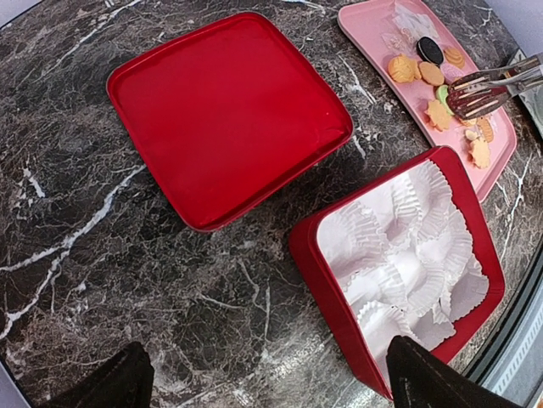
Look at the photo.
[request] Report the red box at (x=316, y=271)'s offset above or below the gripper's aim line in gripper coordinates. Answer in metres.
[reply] 0.044 m down
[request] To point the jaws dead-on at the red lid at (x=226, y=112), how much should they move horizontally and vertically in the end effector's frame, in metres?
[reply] 0.038 m to the left; 0.060 m up
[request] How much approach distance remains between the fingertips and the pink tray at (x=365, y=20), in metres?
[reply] 0.332 m
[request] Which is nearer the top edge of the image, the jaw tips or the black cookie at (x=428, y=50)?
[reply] The black cookie at (x=428, y=50)
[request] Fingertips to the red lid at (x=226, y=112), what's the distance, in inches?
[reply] 8.7 in
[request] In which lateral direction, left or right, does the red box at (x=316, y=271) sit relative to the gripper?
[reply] Right
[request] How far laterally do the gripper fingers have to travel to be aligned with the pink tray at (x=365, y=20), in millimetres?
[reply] 131 mm to the right
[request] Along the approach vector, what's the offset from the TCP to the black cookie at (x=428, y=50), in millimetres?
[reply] 324 mm
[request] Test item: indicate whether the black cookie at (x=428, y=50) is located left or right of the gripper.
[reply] Right
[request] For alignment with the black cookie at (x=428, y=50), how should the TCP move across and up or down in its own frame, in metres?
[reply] 0.228 m to the right; 0.154 m up
